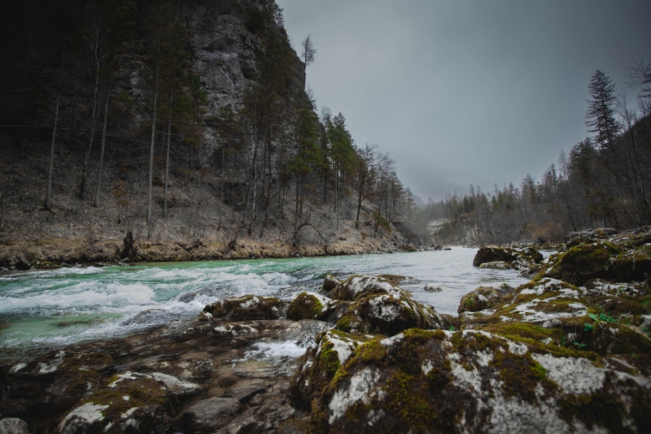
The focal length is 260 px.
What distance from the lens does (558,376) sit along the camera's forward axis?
5.90ft

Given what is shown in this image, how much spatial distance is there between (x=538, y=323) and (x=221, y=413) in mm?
3850

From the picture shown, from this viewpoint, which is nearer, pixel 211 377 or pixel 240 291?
pixel 211 377

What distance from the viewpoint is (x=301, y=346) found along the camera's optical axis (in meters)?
4.63

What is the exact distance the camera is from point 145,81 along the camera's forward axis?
27000 mm

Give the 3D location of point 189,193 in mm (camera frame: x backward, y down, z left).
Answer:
(-29078, -2605, 15089)

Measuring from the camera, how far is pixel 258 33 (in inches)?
1853

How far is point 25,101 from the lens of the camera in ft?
72.6

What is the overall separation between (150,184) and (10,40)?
20425 millimetres

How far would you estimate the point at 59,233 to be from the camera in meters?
15.6

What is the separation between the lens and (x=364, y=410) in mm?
1995

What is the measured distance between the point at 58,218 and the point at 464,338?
23.3 metres

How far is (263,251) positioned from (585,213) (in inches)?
1977

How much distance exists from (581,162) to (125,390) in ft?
204

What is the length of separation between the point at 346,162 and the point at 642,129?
107 feet

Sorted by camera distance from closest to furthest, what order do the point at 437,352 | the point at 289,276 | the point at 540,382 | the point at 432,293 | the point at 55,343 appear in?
the point at 540,382
the point at 437,352
the point at 55,343
the point at 432,293
the point at 289,276

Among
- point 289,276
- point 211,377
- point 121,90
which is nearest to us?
point 211,377

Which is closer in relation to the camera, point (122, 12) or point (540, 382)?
point (540, 382)

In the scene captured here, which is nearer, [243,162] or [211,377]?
[211,377]

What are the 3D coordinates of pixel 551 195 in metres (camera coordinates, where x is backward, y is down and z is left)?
(-68.06, -5.59, -58.70)

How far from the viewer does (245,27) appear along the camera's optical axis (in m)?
46.2

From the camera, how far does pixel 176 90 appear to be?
28141 mm

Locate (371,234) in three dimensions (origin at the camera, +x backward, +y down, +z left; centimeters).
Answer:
(-4234, 285, -743)
